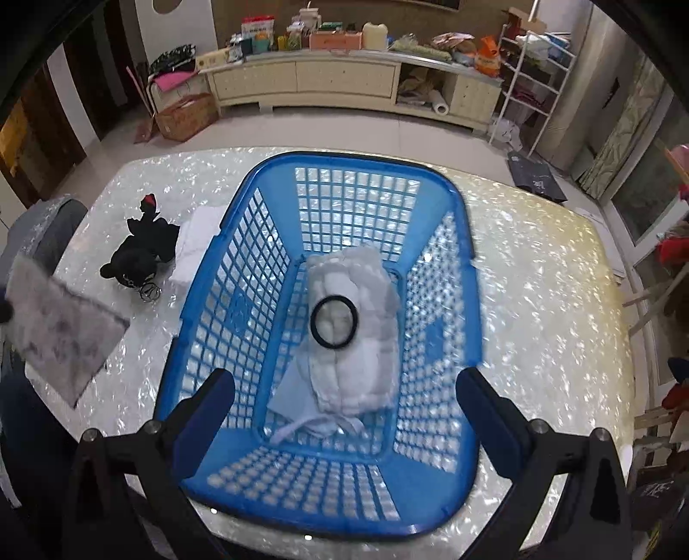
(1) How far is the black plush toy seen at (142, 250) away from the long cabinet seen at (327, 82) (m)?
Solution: 1.421 m.
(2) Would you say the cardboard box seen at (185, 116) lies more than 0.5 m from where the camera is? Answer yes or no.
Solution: Yes.
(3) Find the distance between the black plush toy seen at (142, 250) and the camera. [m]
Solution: 0.261 m.
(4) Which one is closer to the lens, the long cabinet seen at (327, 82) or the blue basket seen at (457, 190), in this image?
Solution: The blue basket.
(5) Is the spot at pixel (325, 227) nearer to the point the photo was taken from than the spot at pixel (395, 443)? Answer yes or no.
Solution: No.
